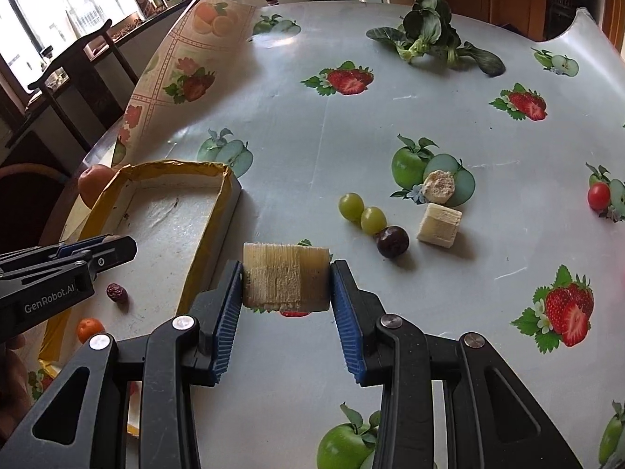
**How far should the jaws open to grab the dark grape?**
2.8 cm.

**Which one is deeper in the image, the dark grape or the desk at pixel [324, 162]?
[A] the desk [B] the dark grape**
[A] the desk

